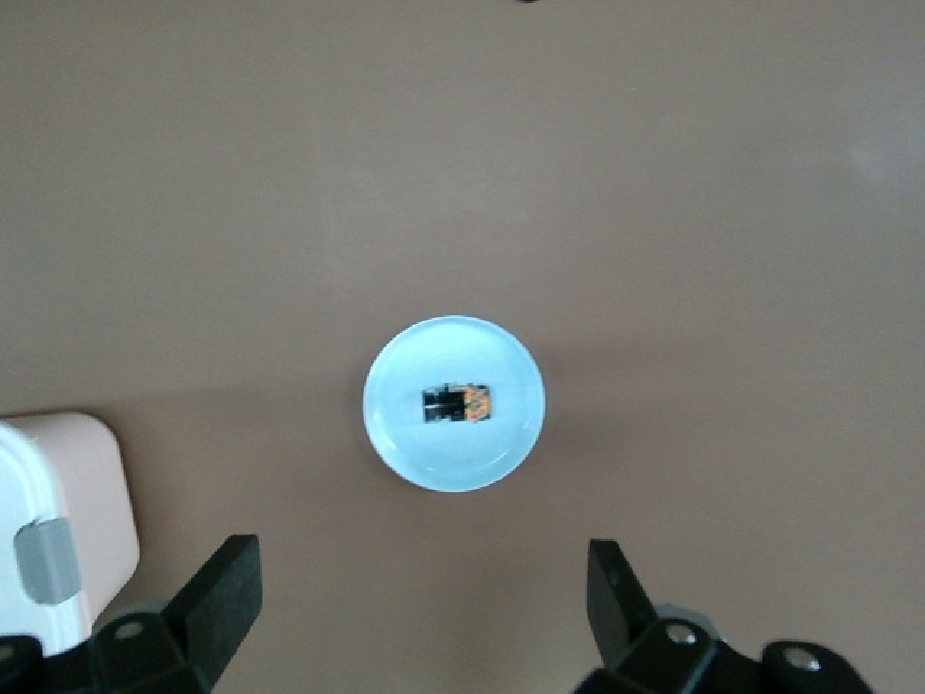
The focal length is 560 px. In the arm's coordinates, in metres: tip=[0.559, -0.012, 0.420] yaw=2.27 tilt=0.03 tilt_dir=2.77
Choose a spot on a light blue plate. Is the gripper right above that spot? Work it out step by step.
Light blue plate: pixel (444, 456)
Going straight down, the gripper lands at: (441, 365)
Error right in the image ~ 0.001 m
Error up in the image ~ -0.096 m
Image right, in the arm's axes = (cos(yaw), sin(yaw)) = (cos(2.27), sin(2.27)) = (-0.644, 0.765)
Image up, in the arm's axes = (-sin(yaw), cos(yaw)) = (-0.765, -0.644)
Move = error right * image right + error up * image up = 0.001 * (-0.644, 0.765) + (-0.096) * (-0.765, -0.644) = (0.073, 0.063) m
Target = tip + move = (0.559, -0.012) + (0.073, 0.063) = (0.632, 0.051) m
Length of the move = sqrt(0.073**2 + 0.063**2) = 0.096 m
Lined up (within 0.02 m)? 0.096 >= 0.02, so no
